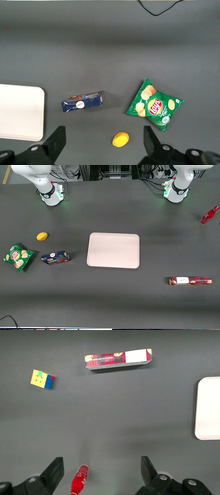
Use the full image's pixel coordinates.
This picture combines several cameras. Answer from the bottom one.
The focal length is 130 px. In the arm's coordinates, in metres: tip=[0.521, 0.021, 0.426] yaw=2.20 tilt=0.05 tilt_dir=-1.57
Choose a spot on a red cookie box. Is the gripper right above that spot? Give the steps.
Red cookie box: at (118, 359)
Spot straight below the gripper: (111, 413)
Error right in the image ~ 0.030 m
Error up in the image ~ 0.201 m
Image right, in the arm's axes = (cos(yaw), sin(yaw)) = (cos(2.20), sin(2.20)) = (-0.589, 0.808)
Image up, in the arm's axes = (-sin(yaw), cos(yaw)) = (-0.808, -0.589)
Move = error right * image right + error up * image up = 0.030 * (-0.589, 0.808) + 0.201 * (-0.808, -0.589) = (-0.180, -0.094) m
Goal = tip + move = (0.521, 0.021) + (-0.180, -0.094) = (0.341, -0.073) m
Length of the move = sqrt((-0.180)**2 + (-0.094)**2) = 0.203 m
Lined up (within 0.02 m)? 0.203 >= 0.02, so no
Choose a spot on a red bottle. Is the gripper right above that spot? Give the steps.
Red bottle: at (79, 481)
Spot straight below the gripper: (111, 413)
Error right in the image ~ -0.115 m
Error up in the image ~ -0.236 m
Image right, in the arm's axes = (cos(yaw), sin(yaw)) = (cos(2.20), sin(2.20)) = (-0.589, 0.808)
Image up, in the arm's axes = (-sin(yaw), cos(yaw)) = (-0.808, -0.589)
Move = error right * image right + error up * image up = -0.115 * (-0.589, 0.808) + (-0.236) * (-0.808, -0.589) = (0.258, 0.046) m
Goal = tip + move = (0.521, 0.021) + (0.258, 0.046) = (0.779, 0.067) m
Length of the move = sqrt(0.258**2 + 0.046**2) = 0.262 m
Lined up (within 0.02 m)? 0.262 >= 0.02, so no
